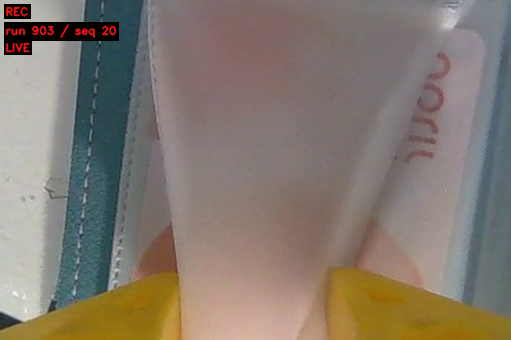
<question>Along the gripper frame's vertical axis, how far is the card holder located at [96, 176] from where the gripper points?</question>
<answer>up: 1.3 centimetres</answer>
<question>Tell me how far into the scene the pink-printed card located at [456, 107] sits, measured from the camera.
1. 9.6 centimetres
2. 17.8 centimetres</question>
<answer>1</answer>
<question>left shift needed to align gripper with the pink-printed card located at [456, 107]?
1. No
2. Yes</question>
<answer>1</answer>
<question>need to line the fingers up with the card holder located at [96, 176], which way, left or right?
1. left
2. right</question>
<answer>1</answer>
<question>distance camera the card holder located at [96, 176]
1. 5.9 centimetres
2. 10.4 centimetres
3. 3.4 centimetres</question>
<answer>2</answer>
